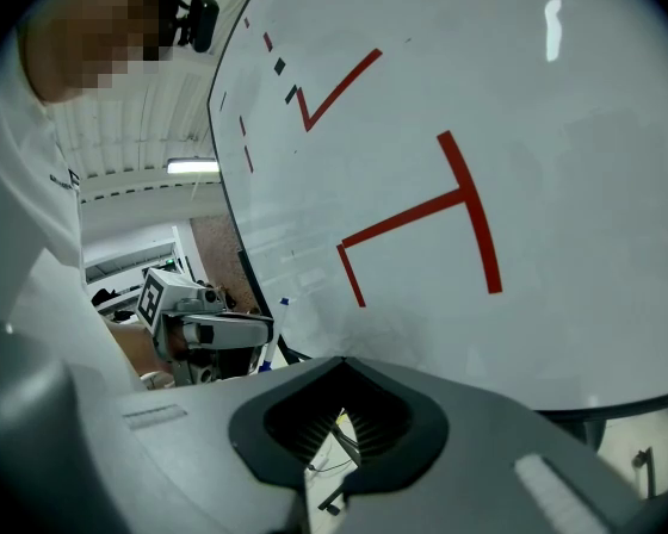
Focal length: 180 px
Input: What's the z-distance of pixel <494, 140> from the camera? Roughly is fine.
Output: 7 cm
Input: What's the z-distance of pixel <327, 165> from the camera? Roughly is fine.
Output: 18 cm
Input: What's the z-distance of pixel <472, 298> from the camera? Roughly is fine.
Output: 12 cm
Input: What's the z-distance of pixel <208, 236> from the camera? Roughly is fine.
Output: 402 cm
Input: What's the z-distance of pixel <481, 146> from the camera? Roughly is fine.
Output: 8 cm
Input: What's the z-distance of pixel <430, 192> from the camera? Roughly is fine.
Output: 12 cm
